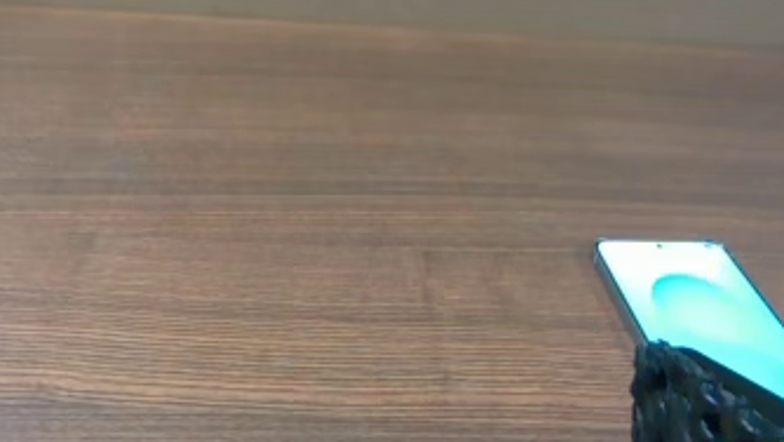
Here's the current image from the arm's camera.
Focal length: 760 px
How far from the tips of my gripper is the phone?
Around 0.324 m.
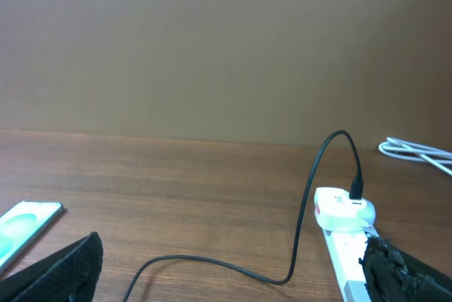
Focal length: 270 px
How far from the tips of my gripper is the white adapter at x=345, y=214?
Around 0.277 m.
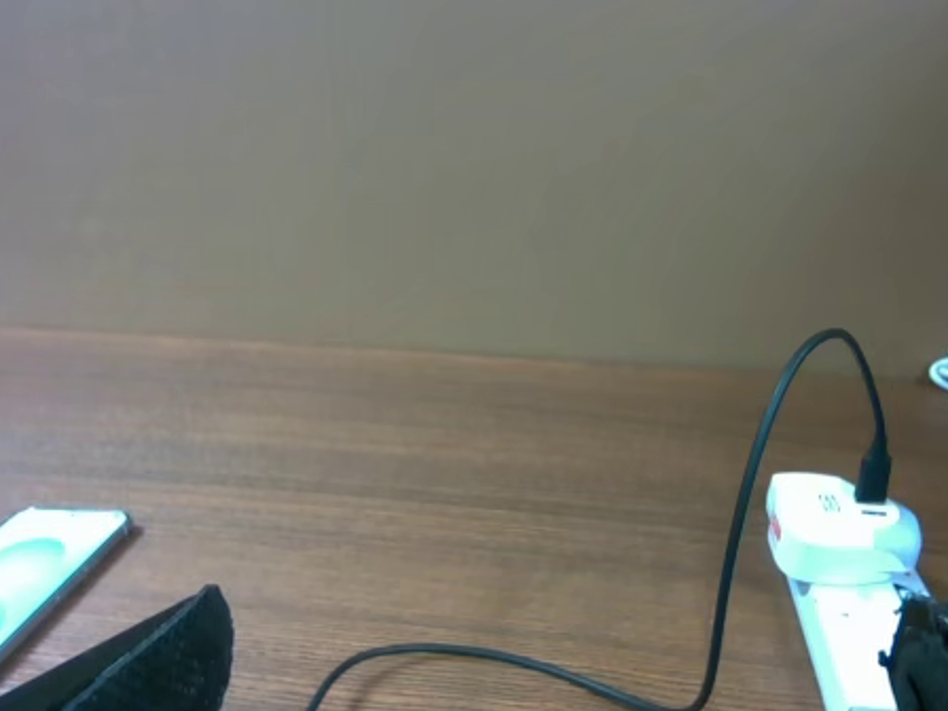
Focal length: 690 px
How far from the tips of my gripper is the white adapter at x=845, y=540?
Around 0.277 m.
